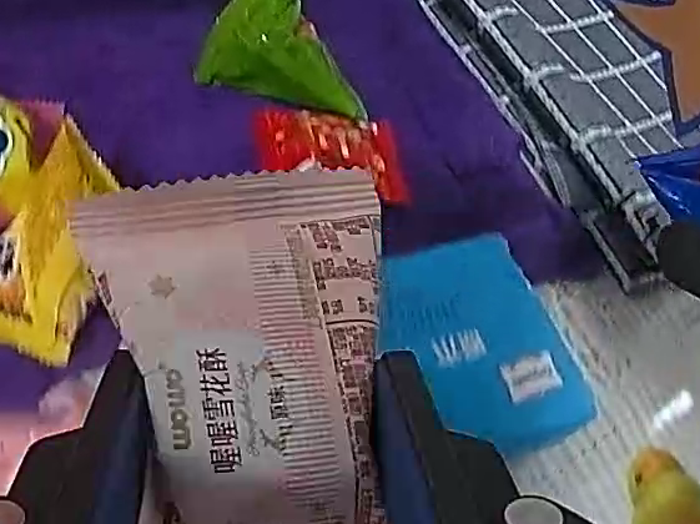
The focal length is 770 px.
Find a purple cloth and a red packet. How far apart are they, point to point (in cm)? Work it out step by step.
Purple cloth: pixel (75, 60), depth ≈ 38.2 cm
Red packet: pixel (331, 147), depth ≈ 35.1 cm
Offset in the image plane ≈ 13.5 cm
Depth offset = 38.2 - 35.1 = 3.1 cm
Distance = √(offset in the image plane² + depth offset²) = √(13.5² + 3.1²) = 13.9 cm
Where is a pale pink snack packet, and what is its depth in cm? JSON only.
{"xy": [250, 384], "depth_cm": 11.0}
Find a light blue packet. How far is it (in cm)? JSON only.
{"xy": [487, 347], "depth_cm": 25.7}
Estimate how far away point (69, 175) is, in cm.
27.0
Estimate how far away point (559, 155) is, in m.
0.391
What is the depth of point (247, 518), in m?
0.110
